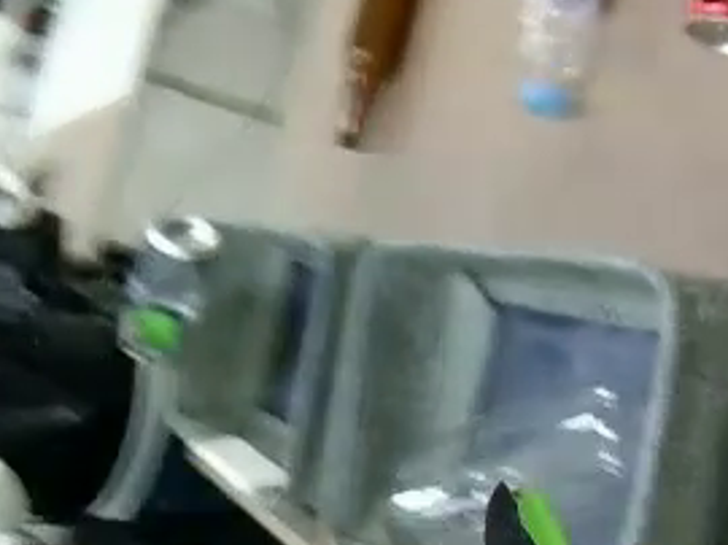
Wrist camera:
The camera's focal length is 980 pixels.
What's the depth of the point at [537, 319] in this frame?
Approximately 67.5 centimeters
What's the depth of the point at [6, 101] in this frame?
Approximately 564.7 centimeters
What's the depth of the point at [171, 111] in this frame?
Approximately 293.7 centimeters
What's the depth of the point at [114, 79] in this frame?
Approximately 193.0 centimeters
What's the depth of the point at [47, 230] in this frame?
Approximately 74.0 centimeters
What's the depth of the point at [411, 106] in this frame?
Approximately 90.9 centimeters
